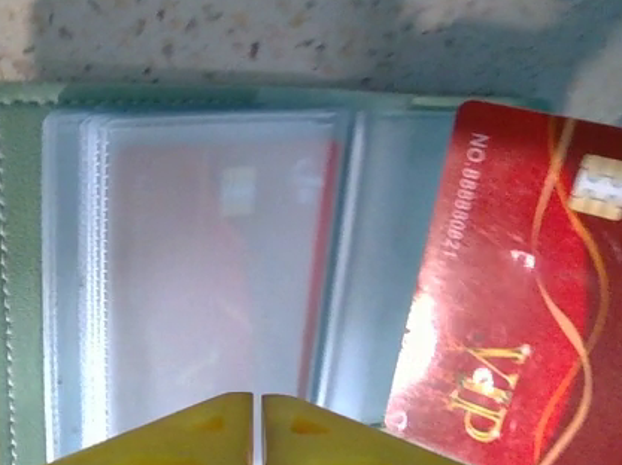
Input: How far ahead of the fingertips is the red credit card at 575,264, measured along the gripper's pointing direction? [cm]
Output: approx. 2.7 cm
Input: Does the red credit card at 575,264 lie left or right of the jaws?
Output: right
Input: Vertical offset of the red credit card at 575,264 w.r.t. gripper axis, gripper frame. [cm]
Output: 1.4 cm up
